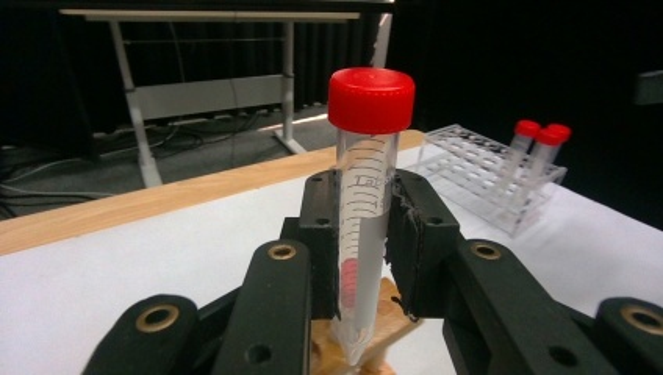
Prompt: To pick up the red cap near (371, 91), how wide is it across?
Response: 18 mm.

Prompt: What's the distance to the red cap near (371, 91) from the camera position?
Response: 69 mm.

